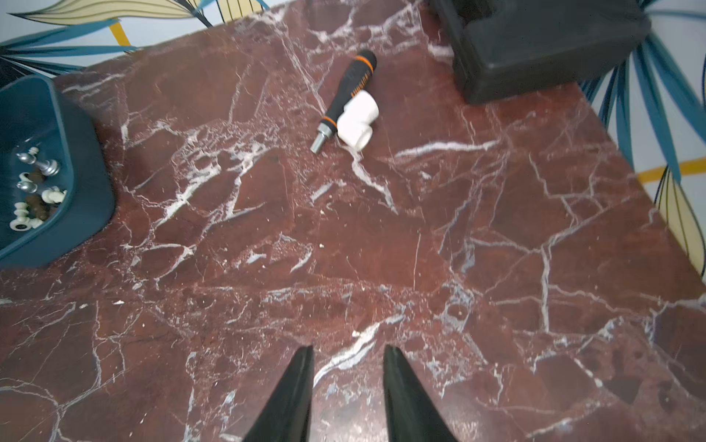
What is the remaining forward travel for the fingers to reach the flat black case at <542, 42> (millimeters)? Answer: Close to 263 millimeters.
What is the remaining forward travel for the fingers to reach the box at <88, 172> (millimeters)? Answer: Close to 247 millimeters.
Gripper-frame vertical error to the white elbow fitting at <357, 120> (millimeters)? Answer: The up/down offset of the white elbow fitting at <357, 120> from the tool axis, in the gripper frame, is 50 millimeters up.
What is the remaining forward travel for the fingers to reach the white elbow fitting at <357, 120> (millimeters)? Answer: Close to 268 millimeters.
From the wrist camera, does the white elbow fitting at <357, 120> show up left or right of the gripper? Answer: Looks like right.
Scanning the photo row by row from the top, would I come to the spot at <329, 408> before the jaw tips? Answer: No.
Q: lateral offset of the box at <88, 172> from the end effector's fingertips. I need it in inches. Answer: 13.3 inches to the left to line up with the box at <88, 172>.
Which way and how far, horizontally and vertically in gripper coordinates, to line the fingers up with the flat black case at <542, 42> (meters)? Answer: In the end effector's frame, pointing the fingers straight at the flat black case at <542, 42> calls for a shift of 0.214 meters to the right and 0.126 meters up.
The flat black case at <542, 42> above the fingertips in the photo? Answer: Yes.
